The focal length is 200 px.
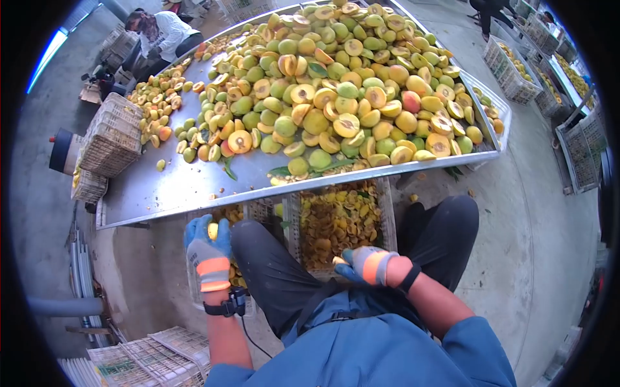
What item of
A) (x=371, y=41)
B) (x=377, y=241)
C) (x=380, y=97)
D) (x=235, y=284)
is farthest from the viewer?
(x=235, y=284)

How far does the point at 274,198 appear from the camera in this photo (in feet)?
3.276

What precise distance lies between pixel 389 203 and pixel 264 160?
418mm

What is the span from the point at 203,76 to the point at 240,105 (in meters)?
0.559

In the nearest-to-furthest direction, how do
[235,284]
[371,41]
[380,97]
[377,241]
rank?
[380,97] < [371,41] < [377,241] < [235,284]

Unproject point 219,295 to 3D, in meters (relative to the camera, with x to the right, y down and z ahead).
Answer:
(-0.181, 0.190, 0.323)

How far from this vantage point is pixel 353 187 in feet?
2.715

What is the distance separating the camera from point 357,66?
21.73 inches

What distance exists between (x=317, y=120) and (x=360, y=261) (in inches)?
14.31

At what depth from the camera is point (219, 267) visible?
0.352 m

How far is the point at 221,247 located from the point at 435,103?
0.636m

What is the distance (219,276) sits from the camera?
33.8 centimetres

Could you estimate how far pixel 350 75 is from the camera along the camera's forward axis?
0.521 m

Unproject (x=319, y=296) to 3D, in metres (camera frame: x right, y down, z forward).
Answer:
(0.019, 0.262, 0.486)

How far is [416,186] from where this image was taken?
2.828ft

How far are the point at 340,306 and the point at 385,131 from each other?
1.469 feet

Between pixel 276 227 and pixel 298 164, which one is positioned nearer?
pixel 298 164

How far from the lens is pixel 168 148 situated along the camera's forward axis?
73.9cm

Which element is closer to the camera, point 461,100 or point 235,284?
point 461,100

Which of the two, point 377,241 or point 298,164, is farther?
point 377,241

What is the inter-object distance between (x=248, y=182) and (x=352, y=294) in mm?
432

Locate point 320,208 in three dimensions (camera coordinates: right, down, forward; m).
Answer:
(0.034, 0.039, 0.813)

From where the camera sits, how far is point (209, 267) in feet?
1.132
